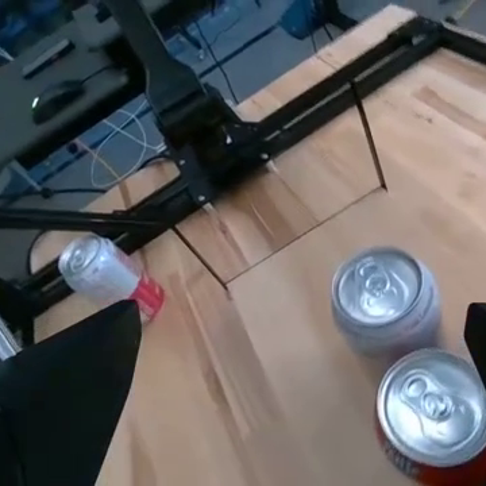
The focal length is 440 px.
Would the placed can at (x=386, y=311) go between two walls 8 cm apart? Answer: Yep
